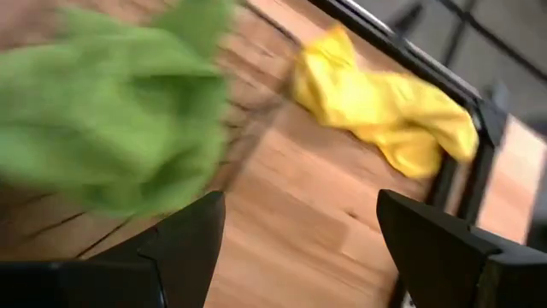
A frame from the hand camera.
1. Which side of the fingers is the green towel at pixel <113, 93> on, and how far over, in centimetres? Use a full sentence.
Taken left-right from the claw, the green towel at pixel <113, 93> is located 13.1 centimetres to the left.
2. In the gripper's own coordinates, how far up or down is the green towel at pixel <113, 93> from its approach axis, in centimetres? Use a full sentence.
The gripper's vertical error to the green towel at pixel <113, 93>, expressed in its own frame, is 2.7 centimetres up.
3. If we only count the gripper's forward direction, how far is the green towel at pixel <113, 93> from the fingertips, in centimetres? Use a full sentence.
The remaining forward travel before the fingers are even with the green towel at pixel <113, 93> is 10.9 centimetres.
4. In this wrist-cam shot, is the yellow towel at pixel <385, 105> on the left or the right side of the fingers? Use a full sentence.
To center on the yellow towel at pixel <385, 105>, the arm must translate right.
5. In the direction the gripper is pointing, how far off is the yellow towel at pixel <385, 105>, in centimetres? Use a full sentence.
The gripper's remaining advance to be level with the yellow towel at pixel <385, 105> is 25.7 centimetres.
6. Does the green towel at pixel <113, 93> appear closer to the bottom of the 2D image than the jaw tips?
No.
